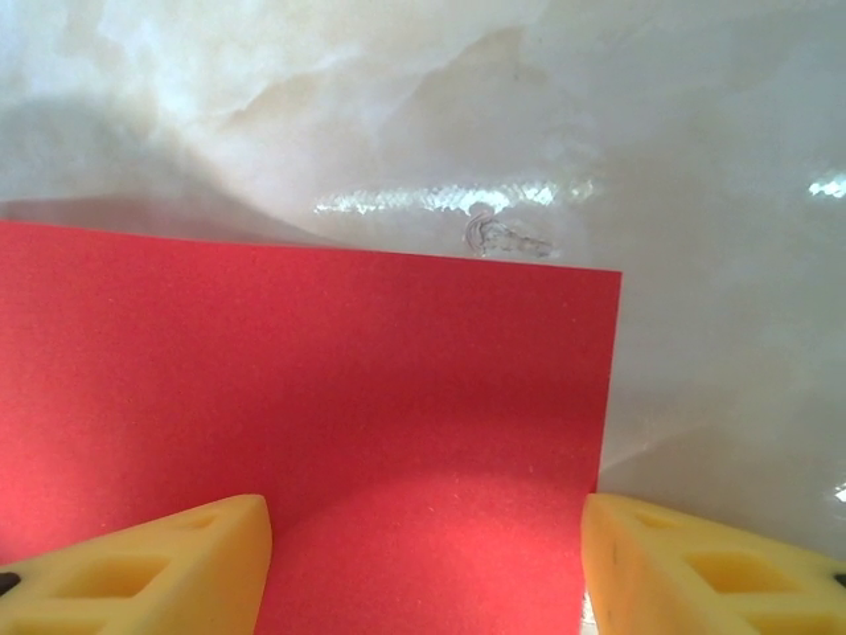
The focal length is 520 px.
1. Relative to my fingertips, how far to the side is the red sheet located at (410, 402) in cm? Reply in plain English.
I need to move sideways to line up with the red sheet located at (410, 402), and the move is 0.3 cm to the left.
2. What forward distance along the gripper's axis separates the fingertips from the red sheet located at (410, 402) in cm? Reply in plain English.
In the pointing direction, the distance still to close between the jaws and the red sheet located at (410, 402) is 1.1 cm.
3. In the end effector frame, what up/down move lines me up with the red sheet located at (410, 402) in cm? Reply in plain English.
For the arm to point straight at the red sheet located at (410, 402), its up/down shift in the gripper's own frame is 1.8 cm up.
